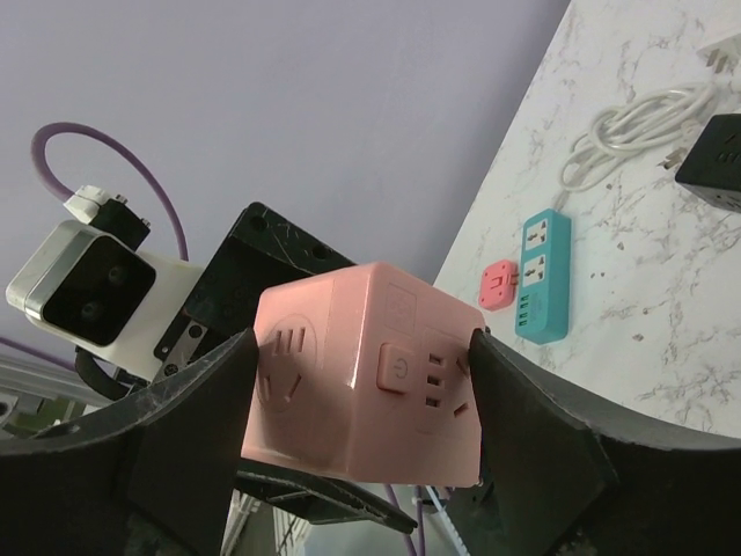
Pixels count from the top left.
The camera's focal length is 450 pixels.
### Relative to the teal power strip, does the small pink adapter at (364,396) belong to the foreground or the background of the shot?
the foreground

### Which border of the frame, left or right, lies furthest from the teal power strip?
left

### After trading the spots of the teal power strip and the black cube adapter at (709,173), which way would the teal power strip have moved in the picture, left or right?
right

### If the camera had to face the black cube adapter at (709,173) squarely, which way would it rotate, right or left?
right

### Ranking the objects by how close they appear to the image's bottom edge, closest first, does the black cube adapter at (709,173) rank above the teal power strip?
no

